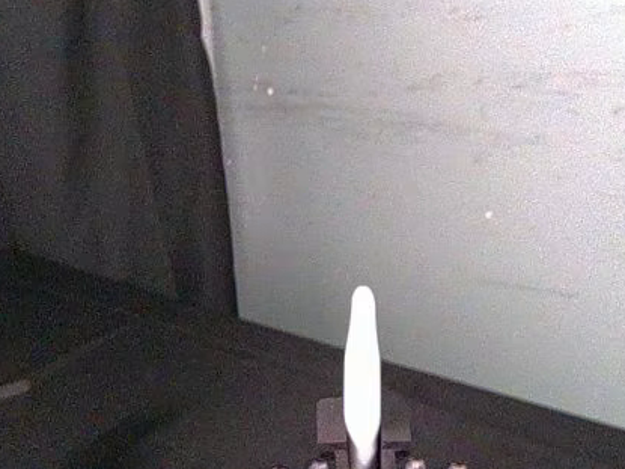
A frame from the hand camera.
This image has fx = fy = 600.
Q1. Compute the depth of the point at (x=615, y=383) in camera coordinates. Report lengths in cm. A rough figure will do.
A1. 73 cm

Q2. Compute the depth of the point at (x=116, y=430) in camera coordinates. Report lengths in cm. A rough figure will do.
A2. 45 cm

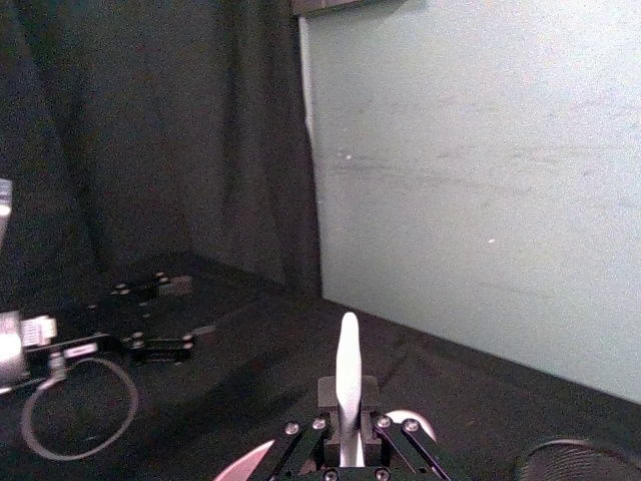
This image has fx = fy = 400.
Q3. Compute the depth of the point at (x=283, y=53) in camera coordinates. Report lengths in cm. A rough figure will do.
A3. 84 cm

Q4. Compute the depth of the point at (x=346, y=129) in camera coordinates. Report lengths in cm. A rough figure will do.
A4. 87 cm

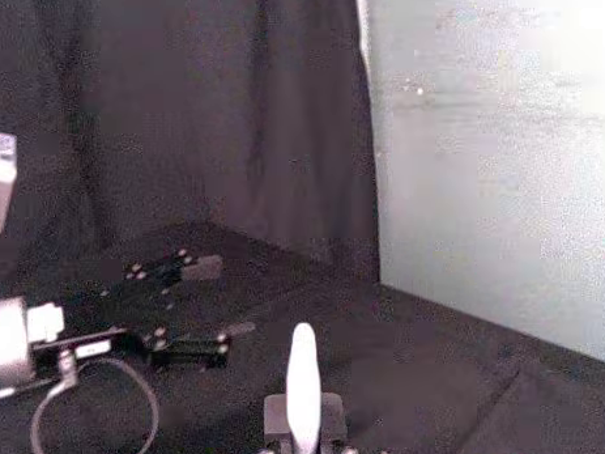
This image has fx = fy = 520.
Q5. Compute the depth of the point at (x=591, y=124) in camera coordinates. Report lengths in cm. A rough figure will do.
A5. 69 cm

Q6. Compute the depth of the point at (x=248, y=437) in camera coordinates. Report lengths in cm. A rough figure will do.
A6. 41 cm

